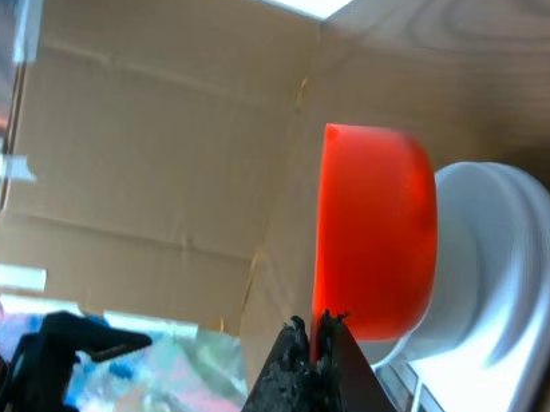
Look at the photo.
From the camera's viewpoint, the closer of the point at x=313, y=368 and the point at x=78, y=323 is the point at x=313, y=368.
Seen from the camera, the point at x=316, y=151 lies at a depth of 0.791m.
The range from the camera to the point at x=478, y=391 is 0.250m.
